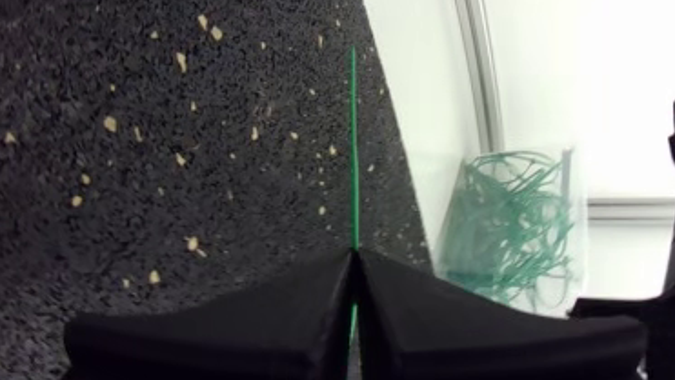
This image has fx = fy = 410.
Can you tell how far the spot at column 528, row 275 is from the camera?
39.2 centimeters
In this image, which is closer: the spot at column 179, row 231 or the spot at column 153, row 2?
The spot at column 153, row 2
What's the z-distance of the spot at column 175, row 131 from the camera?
14.5 centimeters
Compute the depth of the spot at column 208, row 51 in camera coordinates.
15.5 centimeters
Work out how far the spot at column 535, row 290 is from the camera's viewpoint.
39.0 centimeters
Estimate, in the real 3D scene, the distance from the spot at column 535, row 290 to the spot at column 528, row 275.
1.9 centimeters
